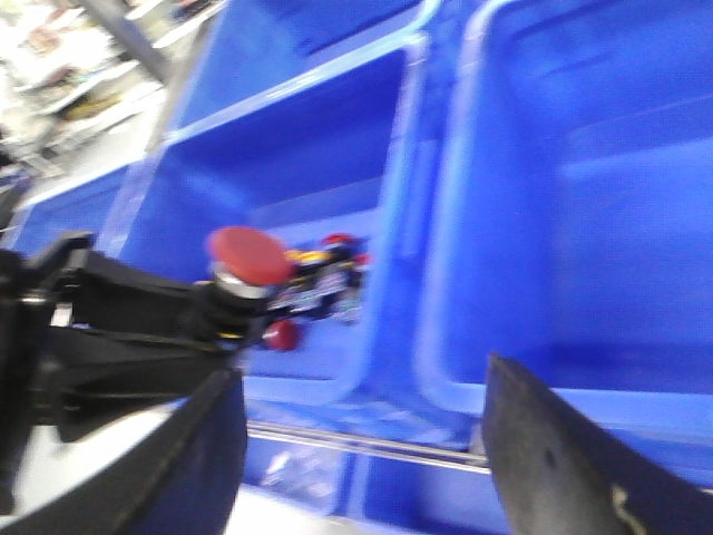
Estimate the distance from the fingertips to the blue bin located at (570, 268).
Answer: 386 millimetres.
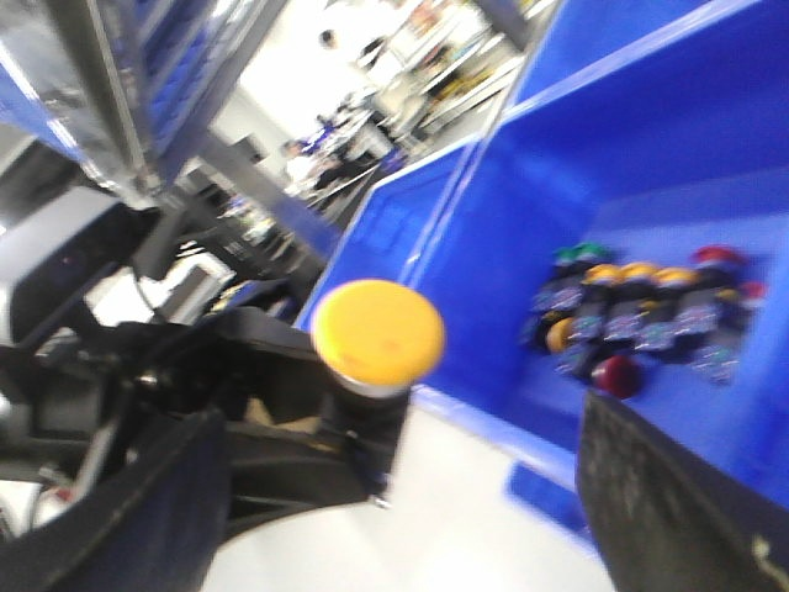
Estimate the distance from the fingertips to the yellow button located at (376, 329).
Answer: 63 millimetres.
